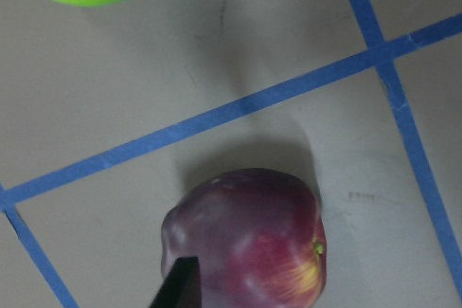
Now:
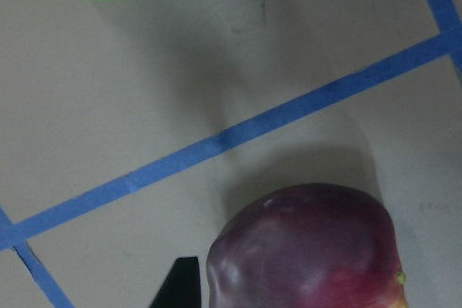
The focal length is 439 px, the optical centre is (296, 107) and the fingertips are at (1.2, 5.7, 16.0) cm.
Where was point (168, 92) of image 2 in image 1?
[141, 85]
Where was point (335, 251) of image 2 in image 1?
[262, 220]
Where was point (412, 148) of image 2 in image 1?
[343, 144]
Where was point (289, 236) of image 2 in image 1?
[227, 207]
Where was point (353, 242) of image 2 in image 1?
[277, 213]
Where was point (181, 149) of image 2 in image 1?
[149, 133]
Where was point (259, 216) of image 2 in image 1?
[206, 191]
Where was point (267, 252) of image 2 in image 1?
[209, 219]
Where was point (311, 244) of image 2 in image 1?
[244, 213]
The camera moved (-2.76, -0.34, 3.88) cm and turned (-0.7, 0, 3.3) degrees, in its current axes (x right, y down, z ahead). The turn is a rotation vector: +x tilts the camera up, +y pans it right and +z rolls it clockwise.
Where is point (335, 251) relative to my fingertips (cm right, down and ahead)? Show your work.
Same point in image 1: (262, 220)
Lens distortion: small
Without the rotation = (262, 220) rotated by (0.7, 0, -3.3) degrees = (268, 216)
Disparity in x = 268 − 335 = -67 px
Pixels from centre = 268 − 296 = -28 px
Depth = (focal length × move right − pixels from centre × move ahead) ÷ disparity = (439 × (-2.76) − (-28) × 3.88) ÷ (-67) = (-1211.64 − (-108.64)) ÷ (-67) = -1103 ÷ (-67) = 16.5 cm
Right of the camera = (x − centre x) × depth ÷ focal length = (335 − 296) × 16.5 ÷ 439 = 1.5 cm
Down from the camera = (y − centre y) × depth ÷ focal length = (251 − 107) × 16.5 ÷ 439 = 5.4 cm
Offset = (right, down, depth) − fingertips = (1.5, 5.4, 16.5) − (1.2, 5.7, 16.0) = (0.3, -0.3, 0.5) cm
Between the fingers? yes
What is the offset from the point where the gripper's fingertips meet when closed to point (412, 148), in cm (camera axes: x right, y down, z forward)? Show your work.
Same point in image 1: (343, 144)
Lens distortion: small
Without the rotation = (343, 144) rotated by (0.7, 0, -3.3) degrees = (345, 136)
Disparity in x = 345 − 412 = -67 px
Pixels from centre = 345 − 296 = 49 px
Depth = (focal length × move right − pixels from centre × move ahead) ÷ disparity = (439 × (-2.76) − 49 × 3.88) ÷ (-67) = (-1211.64 − 190.12) ÷ (-67) = -1401.76 ÷ (-67) = 20.9 cm
Right of the camera = (x − centre x) × depth ÷ focal length = (412 − 296) × 20.9 ÷ 439 = 5.5 cm
Down from the camera = (y − centre y) × depth ÷ focal length = (148 − 107) × 20.9 ÷ 439 = 2.0 cm
Offset = (right, down, depth) − fingertips = (5.5, 2.0, 20.9) − (1.2, 5.7, 16.0) = (4.3, -3.7, 4.9) cm
Between the fingers? no
